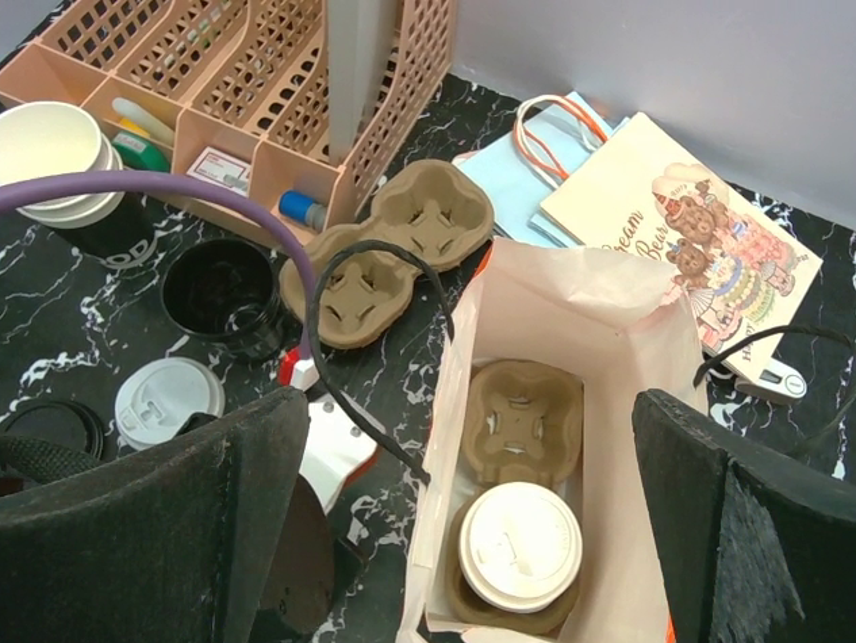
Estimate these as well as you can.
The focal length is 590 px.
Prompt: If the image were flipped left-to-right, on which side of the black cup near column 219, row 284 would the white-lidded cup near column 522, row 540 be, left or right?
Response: left

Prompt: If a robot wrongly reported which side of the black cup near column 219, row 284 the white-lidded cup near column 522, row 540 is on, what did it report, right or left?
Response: left

